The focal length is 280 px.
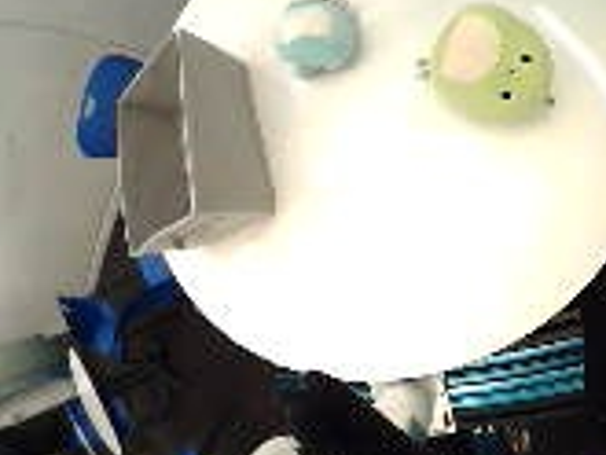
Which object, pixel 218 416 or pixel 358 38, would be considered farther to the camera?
pixel 218 416

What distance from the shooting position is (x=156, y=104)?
1.831 ft

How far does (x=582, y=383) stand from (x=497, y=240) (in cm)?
28.8

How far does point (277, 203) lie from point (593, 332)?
116.5 centimetres

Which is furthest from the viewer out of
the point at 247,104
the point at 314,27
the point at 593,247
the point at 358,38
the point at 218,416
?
the point at 218,416

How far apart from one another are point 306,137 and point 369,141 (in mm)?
107

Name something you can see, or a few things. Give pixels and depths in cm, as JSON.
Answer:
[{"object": "grey container", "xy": [196, 148], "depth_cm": 36.0}, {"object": "smaller pale blue plush toy", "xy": [314, 34], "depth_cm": 34.3}, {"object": "round white table", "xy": [387, 277], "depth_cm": 37.2}, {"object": "green plush toy", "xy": [490, 60], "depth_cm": 21.3}]

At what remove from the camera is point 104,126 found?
0.980 meters

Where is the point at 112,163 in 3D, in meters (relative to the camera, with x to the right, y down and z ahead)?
(-1.757, -0.629, 2.295)

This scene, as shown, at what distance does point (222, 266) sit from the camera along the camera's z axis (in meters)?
0.560

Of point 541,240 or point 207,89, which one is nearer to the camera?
point 541,240

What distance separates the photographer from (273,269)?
485mm

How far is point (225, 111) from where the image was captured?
0.430 meters

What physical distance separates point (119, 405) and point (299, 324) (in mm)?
2929

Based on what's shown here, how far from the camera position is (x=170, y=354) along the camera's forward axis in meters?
2.206

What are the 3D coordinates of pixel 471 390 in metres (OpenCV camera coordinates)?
(0.270, 0.262, 0.345)

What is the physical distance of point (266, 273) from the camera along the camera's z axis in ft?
1.624

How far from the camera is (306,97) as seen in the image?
44.4cm
